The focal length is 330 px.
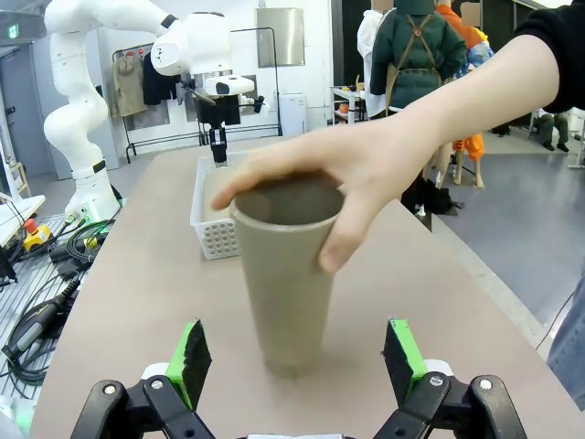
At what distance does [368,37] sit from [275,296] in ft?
7.085

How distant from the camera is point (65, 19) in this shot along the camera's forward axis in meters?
0.552

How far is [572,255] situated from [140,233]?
8.199 ft

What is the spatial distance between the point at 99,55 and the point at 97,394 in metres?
4.076

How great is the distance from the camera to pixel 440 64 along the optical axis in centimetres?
172.7

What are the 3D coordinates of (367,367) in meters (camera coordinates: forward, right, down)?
(0.328, 0.078, 0.145)

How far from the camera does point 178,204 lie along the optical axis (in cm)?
68.8

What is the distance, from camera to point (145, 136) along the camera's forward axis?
12.438 ft

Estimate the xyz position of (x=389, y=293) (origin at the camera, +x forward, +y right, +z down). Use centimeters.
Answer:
(42.4, 12.6, 8.2)

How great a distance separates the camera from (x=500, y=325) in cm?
35.3

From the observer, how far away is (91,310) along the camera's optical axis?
411 millimetres

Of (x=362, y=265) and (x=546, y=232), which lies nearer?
(x=362, y=265)

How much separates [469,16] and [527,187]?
167.2cm

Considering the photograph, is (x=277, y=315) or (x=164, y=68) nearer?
(x=277, y=315)

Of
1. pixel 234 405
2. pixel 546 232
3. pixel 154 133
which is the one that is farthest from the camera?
pixel 154 133

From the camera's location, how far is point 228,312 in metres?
0.410

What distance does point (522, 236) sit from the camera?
195.8 cm

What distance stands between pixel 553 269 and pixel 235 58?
3.754m

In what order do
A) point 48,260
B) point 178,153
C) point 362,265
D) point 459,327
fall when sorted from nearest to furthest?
point 459,327, point 362,265, point 48,260, point 178,153

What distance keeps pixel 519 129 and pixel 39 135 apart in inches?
286.42

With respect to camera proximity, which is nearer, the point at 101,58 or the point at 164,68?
the point at 164,68

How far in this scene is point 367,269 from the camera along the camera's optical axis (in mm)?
470

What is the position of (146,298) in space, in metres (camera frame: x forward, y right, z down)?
(0.435, -0.211, 0.096)
